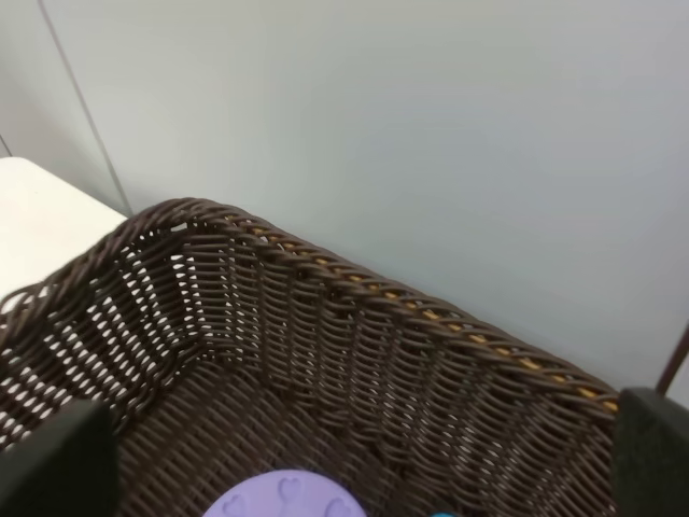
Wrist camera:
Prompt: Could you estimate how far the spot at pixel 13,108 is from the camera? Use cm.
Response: 50.7

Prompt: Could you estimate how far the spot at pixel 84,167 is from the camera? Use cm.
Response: 50.1

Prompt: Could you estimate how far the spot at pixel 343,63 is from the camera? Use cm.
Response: 28.9

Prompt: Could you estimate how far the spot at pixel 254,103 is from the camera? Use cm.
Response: 34.2

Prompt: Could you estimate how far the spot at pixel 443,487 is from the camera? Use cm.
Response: 32.4

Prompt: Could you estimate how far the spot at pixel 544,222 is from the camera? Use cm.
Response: 28.0

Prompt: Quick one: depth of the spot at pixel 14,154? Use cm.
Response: 55.7

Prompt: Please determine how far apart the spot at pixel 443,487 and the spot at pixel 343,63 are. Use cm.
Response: 20.7

